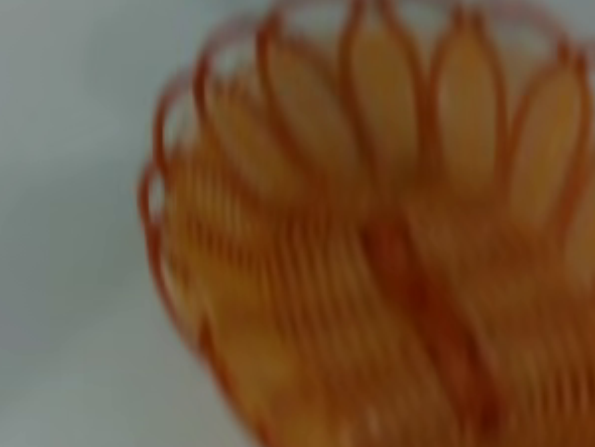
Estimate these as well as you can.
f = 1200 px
- Work out how far the surface at x=199, y=207 is from the camera's viewpoint. I need it in centimeters.
- 32.8cm
- the surface at x=393, y=434 vs the surface at x=135, y=338, which is further away
- the surface at x=135, y=338
- In this picture, how far from the camera is the surface at x=272, y=177 in centimeters?
- 34.9cm
- What's the camera depth reading for the surface at x=383, y=269 in centimeters?
- 33.4cm
